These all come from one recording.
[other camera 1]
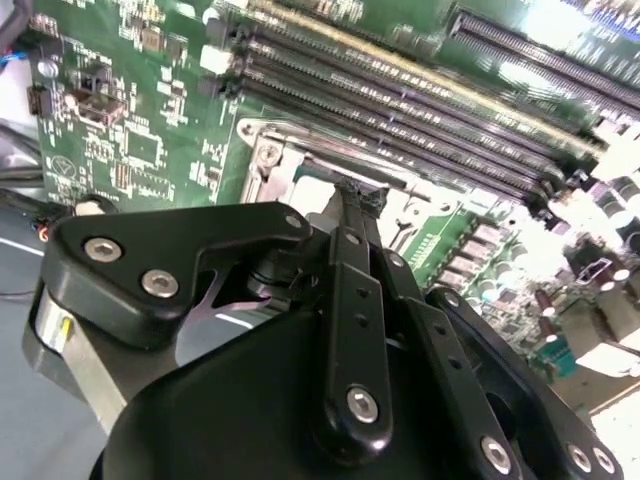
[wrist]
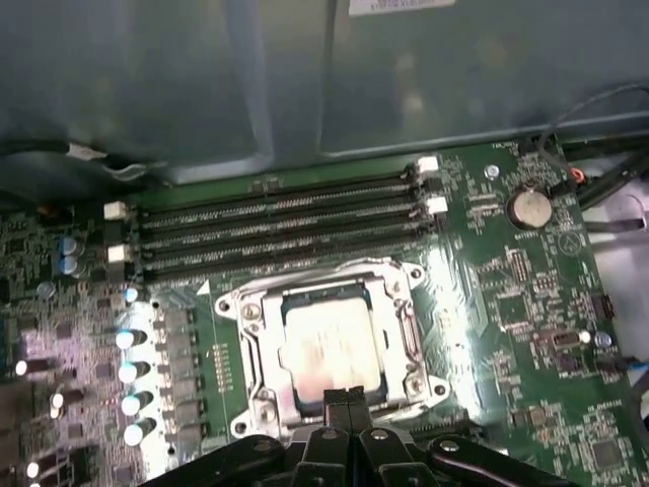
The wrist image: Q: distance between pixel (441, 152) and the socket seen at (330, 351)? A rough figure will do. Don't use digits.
Five inches
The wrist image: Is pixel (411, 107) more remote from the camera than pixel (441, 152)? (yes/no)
No
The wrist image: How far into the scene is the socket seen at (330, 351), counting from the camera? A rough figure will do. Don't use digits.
Seven inches
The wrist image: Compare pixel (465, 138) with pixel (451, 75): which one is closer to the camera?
Pixel (451, 75)
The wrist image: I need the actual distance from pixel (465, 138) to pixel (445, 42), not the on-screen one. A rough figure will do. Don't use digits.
Four inches
